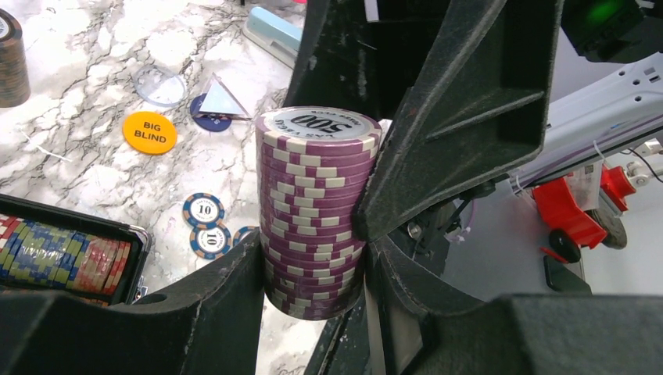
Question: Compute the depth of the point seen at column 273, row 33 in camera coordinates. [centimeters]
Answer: Roughly 46.8 cm from the viewpoint.

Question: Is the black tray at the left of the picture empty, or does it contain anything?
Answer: It contains colourful chips.

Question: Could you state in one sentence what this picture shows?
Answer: The picture shows a black gripper grasping a stack of purple poker chips over a marble-patterned surface with other poker items on it.

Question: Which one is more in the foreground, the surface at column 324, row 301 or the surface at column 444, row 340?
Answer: The surface at column 444, row 340 is the nearer one.

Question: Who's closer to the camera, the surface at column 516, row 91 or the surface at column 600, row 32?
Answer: The surface at column 516, row 91, I think.

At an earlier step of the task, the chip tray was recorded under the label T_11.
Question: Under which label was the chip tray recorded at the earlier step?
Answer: The chip tray was recorded under the label T_11.

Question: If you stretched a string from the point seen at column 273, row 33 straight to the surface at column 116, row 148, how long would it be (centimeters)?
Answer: My estimate is 26.4 cm.

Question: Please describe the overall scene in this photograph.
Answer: A gripper with black fingers is holding a stack of purple and cream poker chips above a white marble-patterned surface. On the surface are a yellow-orange button, some loose chips marked 10, a black tray of colourful chips and a few other small items. To the right, beyond the surface, red and grey equipment is visible.

